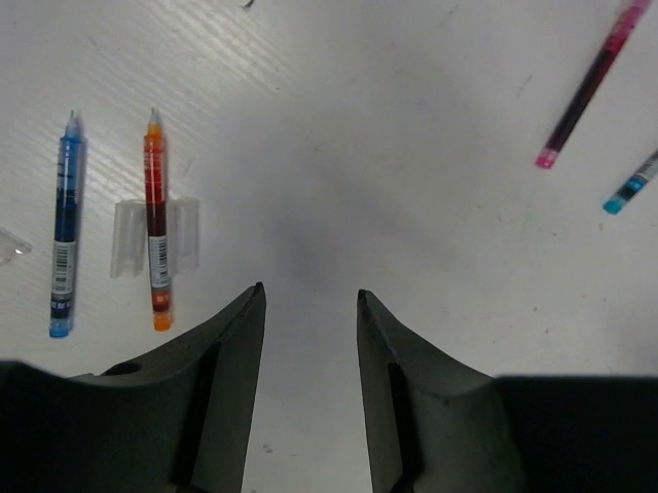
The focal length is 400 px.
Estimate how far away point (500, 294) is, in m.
0.290
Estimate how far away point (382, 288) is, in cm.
26.6
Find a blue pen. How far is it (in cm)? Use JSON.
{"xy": [72, 144], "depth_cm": 19.6}
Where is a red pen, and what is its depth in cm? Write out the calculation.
Location: (154, 139)
Endpoints: (153, 109), (160, 331)
Apparent span = √((160 − 153)² + (331 − 109)²) = 222 px
Physical span ≈ 12.4 cm
Depth = focal length × physical span / apparent span = 400 × 12.4 / 222 = 22.3 cm
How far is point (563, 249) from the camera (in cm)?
29.0
